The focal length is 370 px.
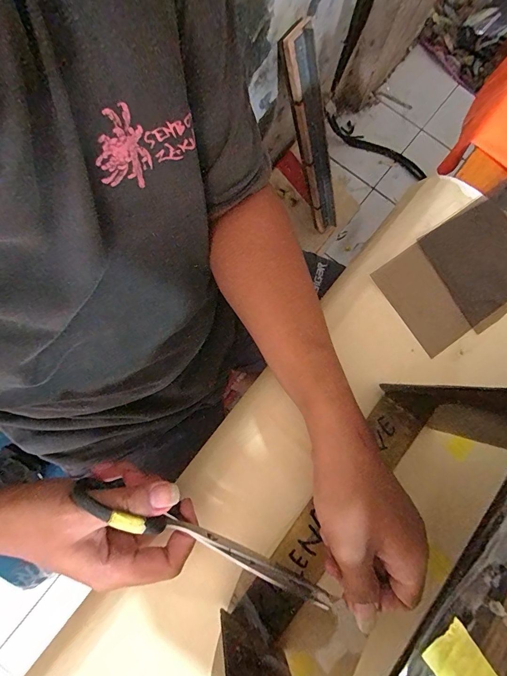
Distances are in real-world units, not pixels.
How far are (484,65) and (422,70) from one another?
225 millimetres

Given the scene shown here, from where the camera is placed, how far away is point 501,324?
1.167 feet

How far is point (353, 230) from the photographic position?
1275 mm

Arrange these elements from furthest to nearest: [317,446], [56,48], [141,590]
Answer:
[141,590] → [317,446] → [56,48]

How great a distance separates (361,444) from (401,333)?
141 millimetres

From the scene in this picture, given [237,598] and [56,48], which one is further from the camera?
[237,598]

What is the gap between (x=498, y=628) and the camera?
0.484 feet

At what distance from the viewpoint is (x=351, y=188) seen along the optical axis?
4.310ft

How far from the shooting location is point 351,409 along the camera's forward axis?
10.68 inches

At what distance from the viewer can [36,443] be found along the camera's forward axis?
450 mm

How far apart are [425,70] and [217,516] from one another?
5.955 ft

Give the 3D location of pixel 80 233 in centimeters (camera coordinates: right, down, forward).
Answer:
(-11.2, -6.8, 23.9)

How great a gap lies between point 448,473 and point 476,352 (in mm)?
115

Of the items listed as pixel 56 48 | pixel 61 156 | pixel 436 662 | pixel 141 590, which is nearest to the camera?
pixel 436 662

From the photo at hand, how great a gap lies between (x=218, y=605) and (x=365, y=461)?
18.1cm

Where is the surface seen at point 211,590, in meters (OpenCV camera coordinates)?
(-0.035, 0.211, 0.306)

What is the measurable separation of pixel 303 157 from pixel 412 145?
633 millimetres

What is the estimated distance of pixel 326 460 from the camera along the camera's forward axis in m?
0.26

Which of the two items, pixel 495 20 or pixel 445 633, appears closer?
pixel 445 633

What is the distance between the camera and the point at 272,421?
0.34 metres

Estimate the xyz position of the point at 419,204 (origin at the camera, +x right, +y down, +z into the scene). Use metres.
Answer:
(0.178, -0.143, 0.392)

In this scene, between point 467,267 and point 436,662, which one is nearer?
point 436,662

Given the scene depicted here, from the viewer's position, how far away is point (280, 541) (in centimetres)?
30.9
